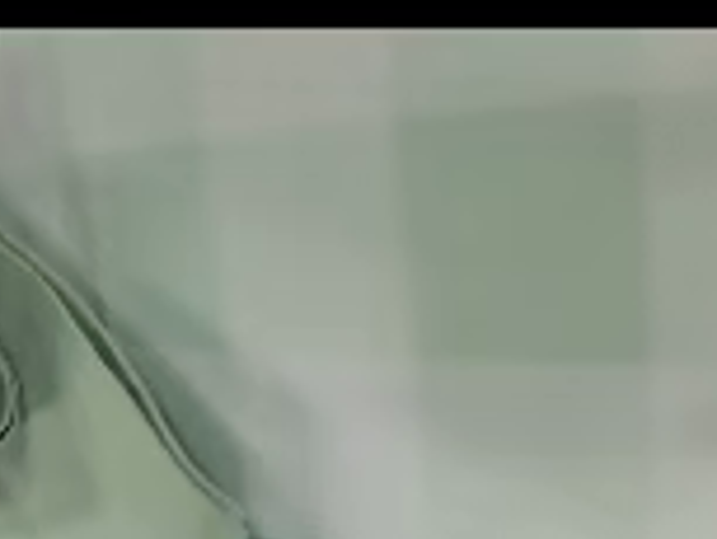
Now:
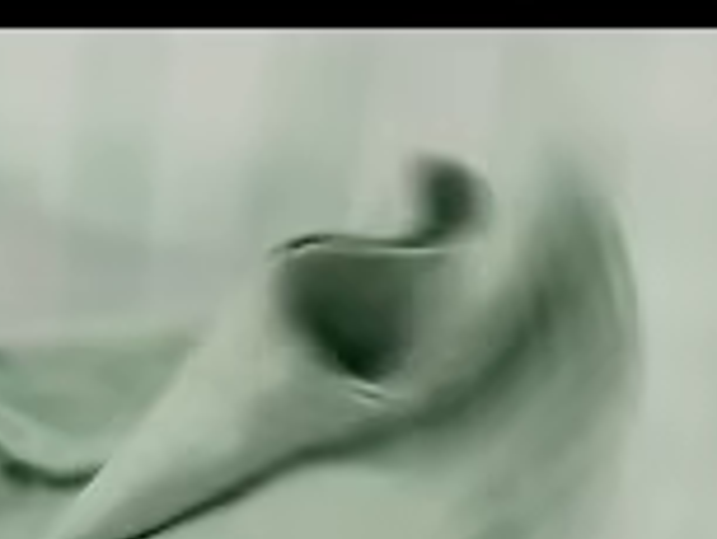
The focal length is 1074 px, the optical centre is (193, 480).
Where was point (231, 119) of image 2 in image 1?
out of view
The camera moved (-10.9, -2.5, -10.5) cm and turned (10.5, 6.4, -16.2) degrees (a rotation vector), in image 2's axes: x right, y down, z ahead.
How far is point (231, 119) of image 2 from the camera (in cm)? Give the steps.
Same point in image 1: out of view, so can't triangulate
Depth by eye ≈ 36.1 cm
